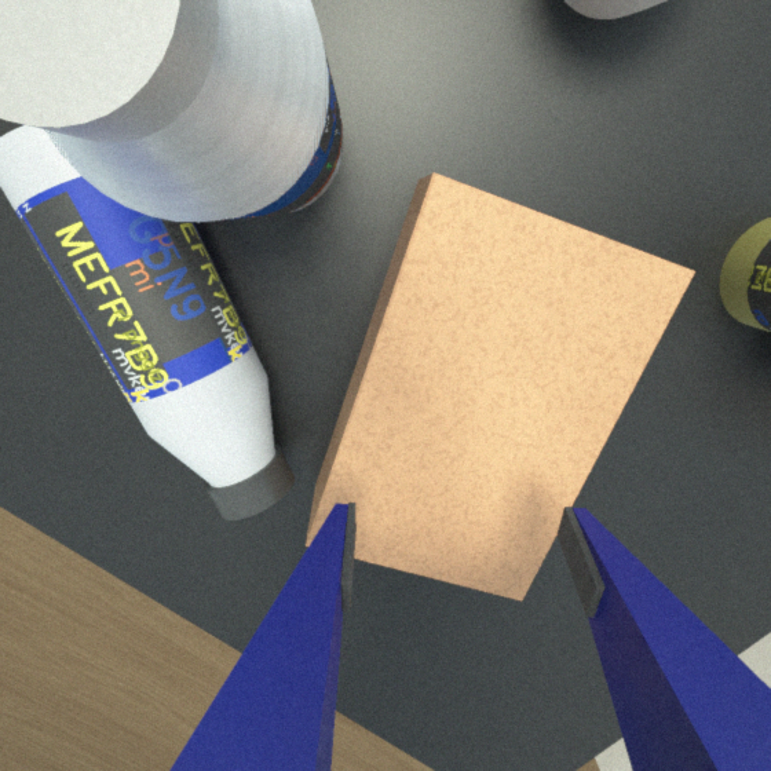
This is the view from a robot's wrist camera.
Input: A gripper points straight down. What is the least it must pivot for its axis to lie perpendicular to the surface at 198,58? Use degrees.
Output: about 90 deg
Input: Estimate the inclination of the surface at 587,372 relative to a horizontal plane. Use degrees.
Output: about 0 deg
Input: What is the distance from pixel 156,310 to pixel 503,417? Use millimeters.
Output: about 111mm
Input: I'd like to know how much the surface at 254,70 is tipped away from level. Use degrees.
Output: about 65 deg
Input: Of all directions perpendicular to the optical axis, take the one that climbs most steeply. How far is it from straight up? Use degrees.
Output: about 70 deg
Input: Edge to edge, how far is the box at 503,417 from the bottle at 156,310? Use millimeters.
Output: about 10mm
